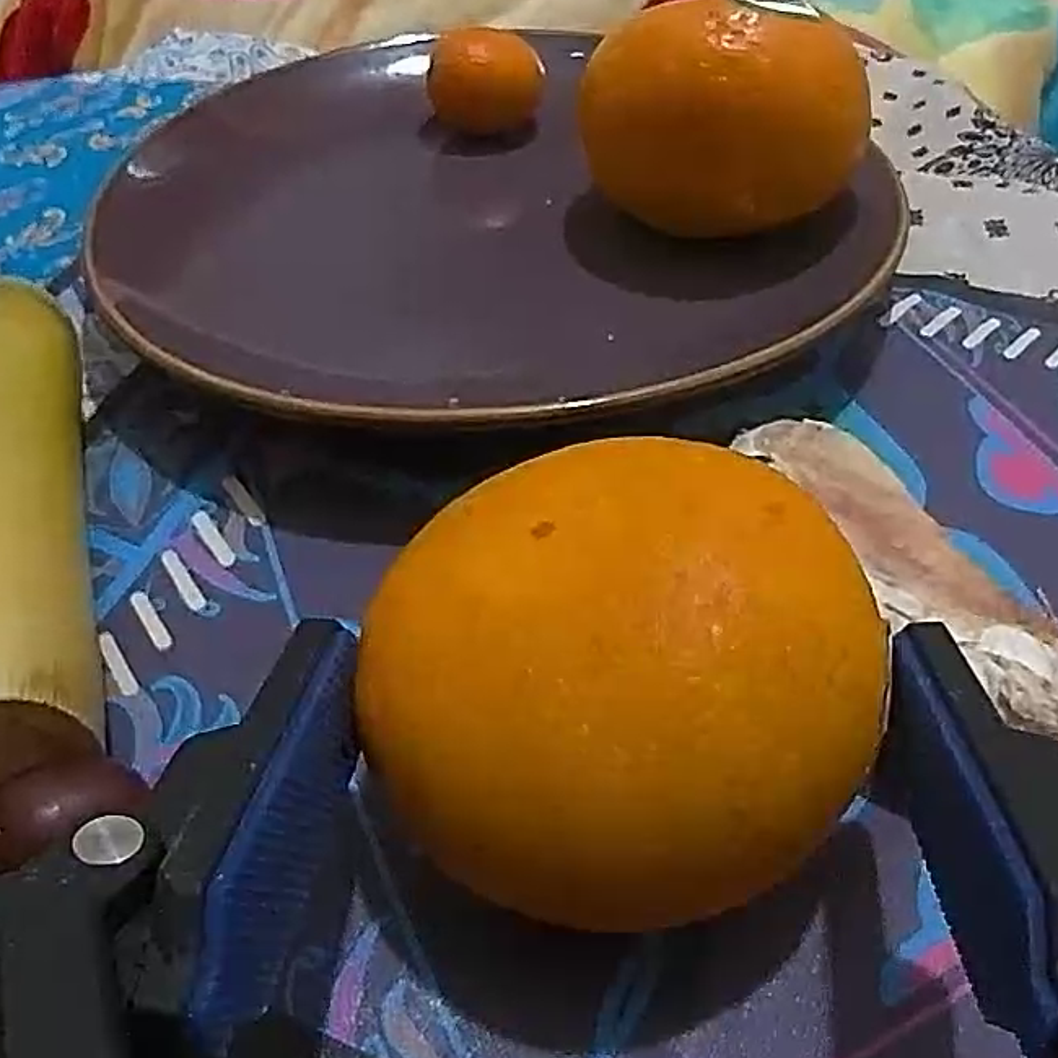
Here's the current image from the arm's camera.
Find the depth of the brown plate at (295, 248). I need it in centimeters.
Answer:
23.0 centimeters
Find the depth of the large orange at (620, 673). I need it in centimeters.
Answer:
9.2 centimeters
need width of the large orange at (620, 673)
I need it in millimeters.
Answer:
56 millimeters
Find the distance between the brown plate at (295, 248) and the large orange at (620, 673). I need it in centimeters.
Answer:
16.9 centimeters
